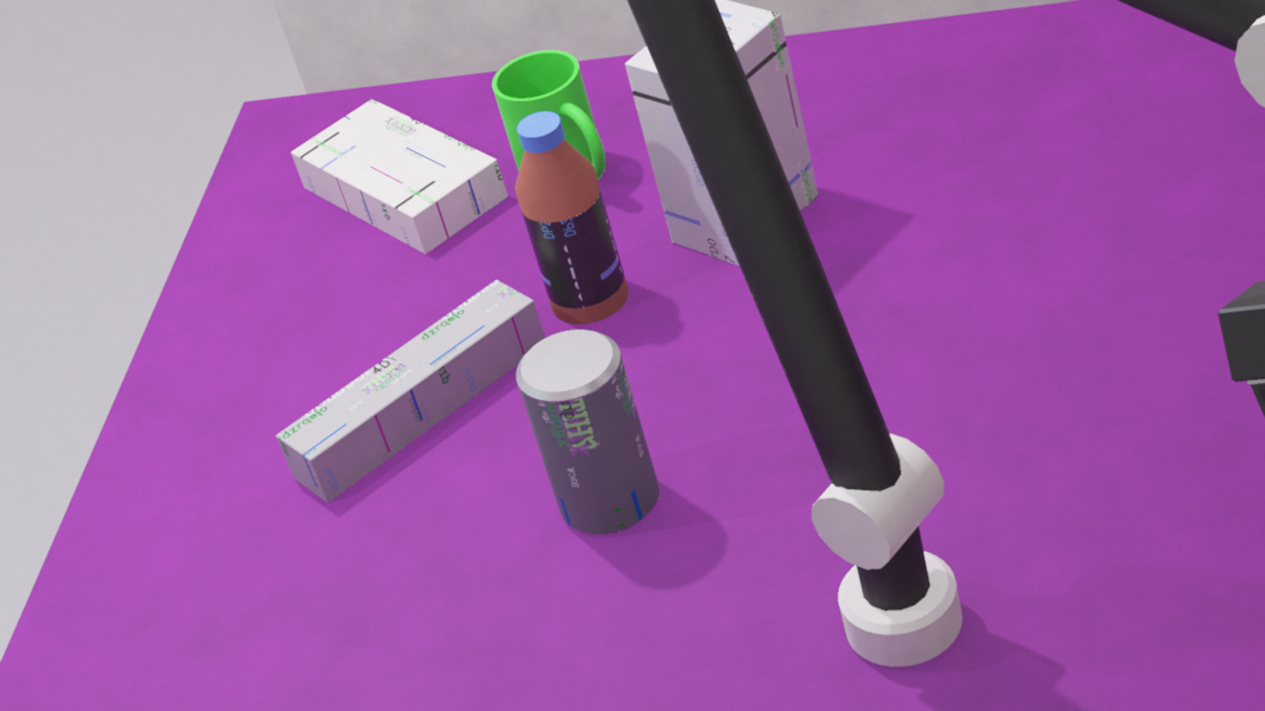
the bottle @ column 567, row 224 depth from viewpoint ... 1.61 m
real distance the box @ column 410, row 390 to the can @ column 588, row 431 ... 0.20 m
the box @ column 410, row 390 camera range ... 1.58 m
the can @ column 588, row 431 distance from viewpoint ... 1.43 m
the spot at column 505, row 155 observed depth ... 1.85 m
the spot at column 760, row 508 z distance from camera ... 1.48 m
